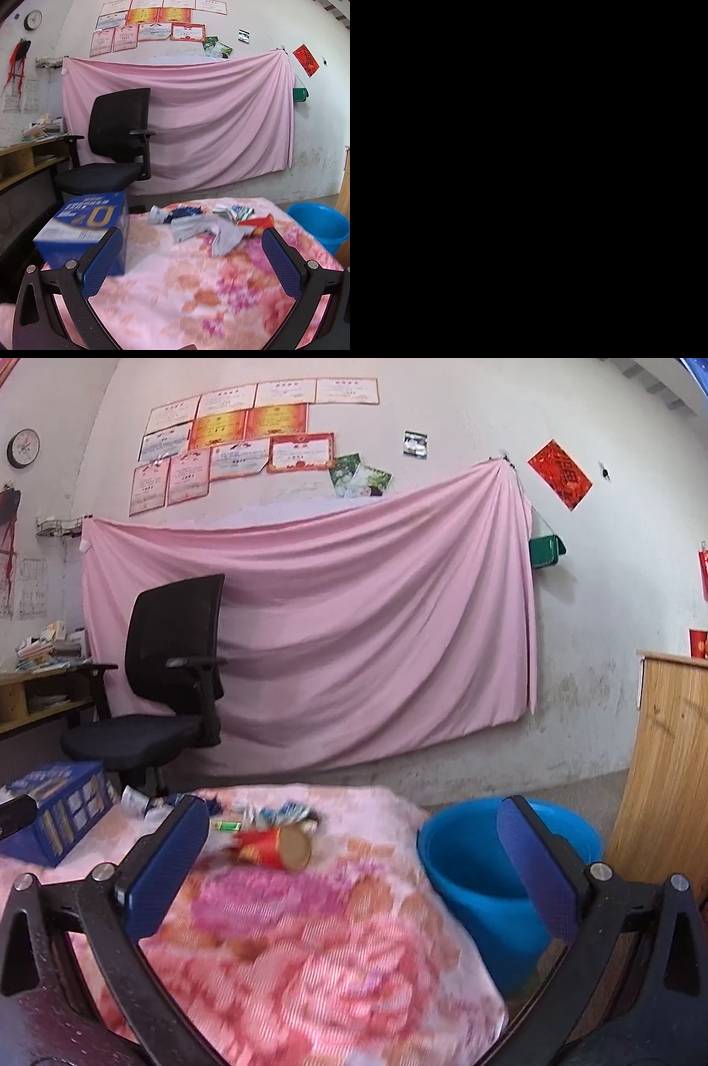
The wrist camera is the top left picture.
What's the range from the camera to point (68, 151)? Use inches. Approx. 37.3in.
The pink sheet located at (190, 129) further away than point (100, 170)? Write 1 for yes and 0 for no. 1
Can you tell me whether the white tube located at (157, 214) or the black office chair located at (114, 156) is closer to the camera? The white tube.
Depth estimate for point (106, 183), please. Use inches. Approx. 26.4in.
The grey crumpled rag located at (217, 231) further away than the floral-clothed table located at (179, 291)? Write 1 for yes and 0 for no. 1
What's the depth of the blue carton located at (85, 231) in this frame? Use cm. Approx. 21.6cm.
